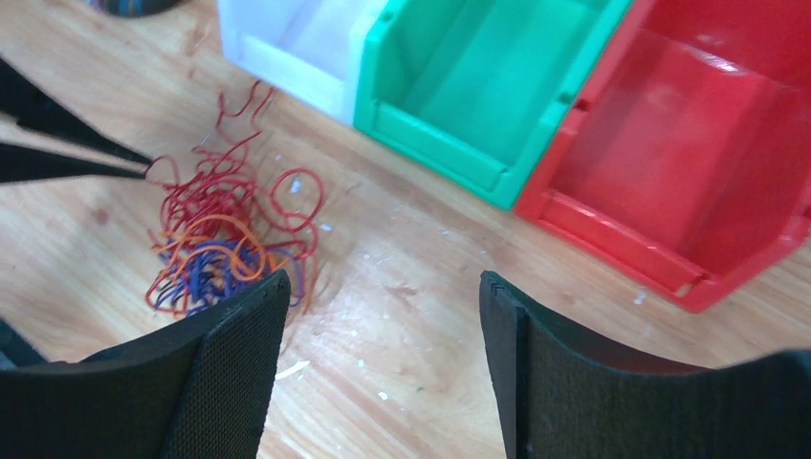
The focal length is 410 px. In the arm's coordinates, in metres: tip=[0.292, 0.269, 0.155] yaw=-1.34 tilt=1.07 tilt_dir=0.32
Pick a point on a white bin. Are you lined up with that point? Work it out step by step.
White bin: at (291, 38)
Going straight down, the gripper lands at: (425, 295)
Offset right in the image ≈ -0.108 m
Offset up in the image ≈ 0.208 m
Image right, in the arm's axes = (cos(yaw), sin(yaw)) = (cos(-1.34), sin(-1.34)) = (0.229, -0.973)
Image up, in the arm's axes = (-sin(yaw), cos(yaw)) = (0.973, 0.229)
Move = offset right · image right + offset up · image up = -0.108 · (0.229, -0.973) + 0.208 · (0.973, 0.229) = (0.178, 0.153) m
New position = tip + move = (0.292, 0.269) + (0.178, 0.153) = (0.470, 0.422) m
Length of the move = √(0.178² + 0.153²) = 0.235 m
Lined up (within 0.02 m)? 0.235 ≥ 0.02, so no
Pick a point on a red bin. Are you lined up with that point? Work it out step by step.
Red bin: at (668, 184)
Going straight down, the gripper lands at: (425, 295)
Offset right in the image ≈ 0.164 m
Offset up in the image ≈ 0.071 m
Image right, in the arm's axes = (cos(yaw), sin(yaw)) = (cos(-1.34), sin(-1.34)) = (0.229, -0.973)
Image up, in the arm's axes = (-sin(yaw), cos(yaw)) = (0.973, 0.229)
Move = offset right · image right + offset up · image up = 0.164 · (0.229, -0.973) + 0.071 · (0.973, 0.229) = (0.107, -0.143) m
New position = tip + move = (0.292, 0.269) + (0.107, -0.143) = (0.399, 0.126) m
Length of the move = √(0.107² + (-0.143)²) = 0.179 m
Lined up (within 0.02 m)? 0.179 ≥ 0.02, so no
